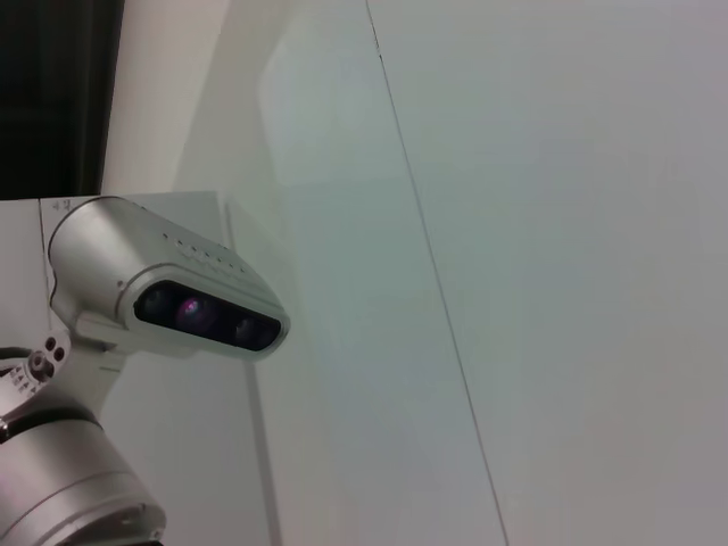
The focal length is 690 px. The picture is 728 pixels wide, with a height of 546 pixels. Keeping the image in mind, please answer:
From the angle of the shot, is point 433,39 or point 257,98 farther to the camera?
point 257,98

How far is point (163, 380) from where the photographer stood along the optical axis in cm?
132.5

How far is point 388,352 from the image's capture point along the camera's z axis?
736mm

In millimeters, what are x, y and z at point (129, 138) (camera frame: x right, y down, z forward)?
(-862, -487, 2465)

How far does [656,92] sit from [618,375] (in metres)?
0.18

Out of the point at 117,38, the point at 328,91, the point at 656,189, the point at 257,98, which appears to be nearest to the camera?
the point at 656,189

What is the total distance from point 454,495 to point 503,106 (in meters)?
0.35

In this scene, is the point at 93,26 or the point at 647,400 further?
the point at 93,26

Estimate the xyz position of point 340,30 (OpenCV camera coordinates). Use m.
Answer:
(-0.035, -0.274, 0.775)

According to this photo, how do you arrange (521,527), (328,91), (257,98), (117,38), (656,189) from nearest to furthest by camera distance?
(656,189) < (521,527) < (328,91) < (257,98) < (117,38)

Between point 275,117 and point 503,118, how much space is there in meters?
0.53

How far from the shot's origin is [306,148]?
900 mm

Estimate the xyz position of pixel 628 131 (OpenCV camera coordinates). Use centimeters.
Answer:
(16.0, -9.0, 43.4)

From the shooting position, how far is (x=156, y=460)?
1.27 metres

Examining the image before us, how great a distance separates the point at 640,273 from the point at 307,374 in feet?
1.96

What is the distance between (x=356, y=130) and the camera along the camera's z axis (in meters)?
0.76

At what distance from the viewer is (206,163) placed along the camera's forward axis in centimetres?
140.8

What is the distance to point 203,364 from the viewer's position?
1.34 m

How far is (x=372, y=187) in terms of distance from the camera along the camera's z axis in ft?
2.43

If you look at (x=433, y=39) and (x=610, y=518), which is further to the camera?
(x=433, y=39)

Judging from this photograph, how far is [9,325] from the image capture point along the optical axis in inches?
51.70

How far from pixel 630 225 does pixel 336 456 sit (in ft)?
1.83

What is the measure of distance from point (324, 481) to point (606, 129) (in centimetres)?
64.1
